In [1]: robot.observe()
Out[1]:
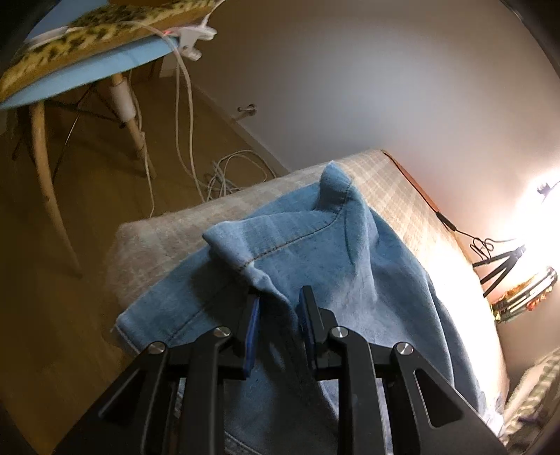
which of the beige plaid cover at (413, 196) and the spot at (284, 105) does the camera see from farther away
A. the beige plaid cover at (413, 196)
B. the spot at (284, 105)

B.

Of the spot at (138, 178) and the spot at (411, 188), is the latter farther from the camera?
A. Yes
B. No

B.

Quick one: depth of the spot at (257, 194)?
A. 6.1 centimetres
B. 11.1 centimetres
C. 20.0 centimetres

C.

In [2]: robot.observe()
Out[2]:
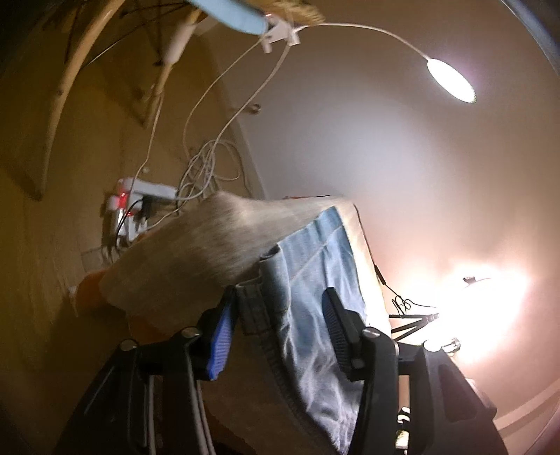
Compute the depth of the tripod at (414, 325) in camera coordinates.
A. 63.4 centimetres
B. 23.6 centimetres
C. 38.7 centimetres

A.

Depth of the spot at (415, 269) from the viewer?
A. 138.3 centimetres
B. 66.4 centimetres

B.

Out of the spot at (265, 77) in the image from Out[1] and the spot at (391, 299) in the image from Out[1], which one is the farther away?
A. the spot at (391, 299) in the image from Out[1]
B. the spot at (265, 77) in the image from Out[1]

B.

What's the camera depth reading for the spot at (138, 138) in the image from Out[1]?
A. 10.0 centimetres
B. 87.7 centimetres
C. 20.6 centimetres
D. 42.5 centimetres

D.

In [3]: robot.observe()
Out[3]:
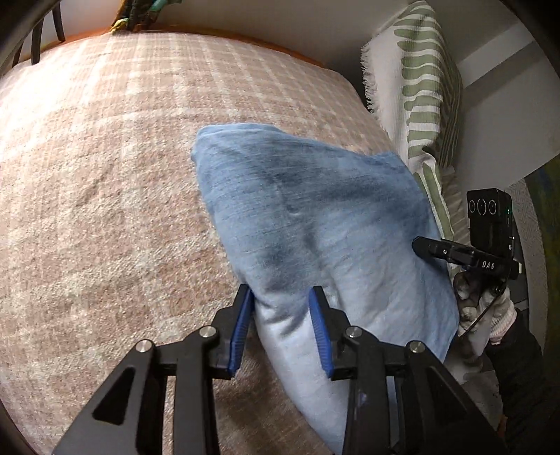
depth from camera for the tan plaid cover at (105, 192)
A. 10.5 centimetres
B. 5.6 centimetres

A.

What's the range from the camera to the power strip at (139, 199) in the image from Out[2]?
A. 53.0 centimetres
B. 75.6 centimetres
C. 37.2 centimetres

C.

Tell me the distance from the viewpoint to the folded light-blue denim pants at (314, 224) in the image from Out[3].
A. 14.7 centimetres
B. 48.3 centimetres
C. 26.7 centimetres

A.

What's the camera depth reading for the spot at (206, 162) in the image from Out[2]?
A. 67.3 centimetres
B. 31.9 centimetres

A.

